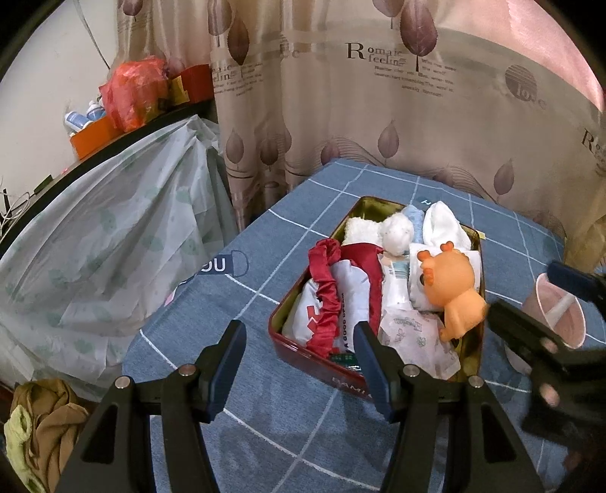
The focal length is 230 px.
Query: Identify whichever of the dark red tin box located at (326, 370) and the white fluffy ball located at (397, 231) lies farther from the camera.
(1) the dark red tin box
(2) the white fluffy ball
Result: 2
Query: I want the one farther from the camera, the patterned curtain located at (379, 95) or the orange soft toy located at (453, 290).
(1) the orange soft toy
(2) the patterned curtain
Result: 2
Query: Tell me the depth offset from pixel (175, 315) to pixel (325, 151).
(1) 58.4 centimeters
(2) 31.5 centimeters
(3) 200.1 centimeters
(4) 108.1 centimeters
Result: 2
Query: Tell me the distance from the viewpoint to the red scrunchie located at (324, 300).
(1) 75.5 centimeters
(2) 148.8 centimeters
(3) 19.4 centimeters
(4) 38.3 centimeters
Result: 3
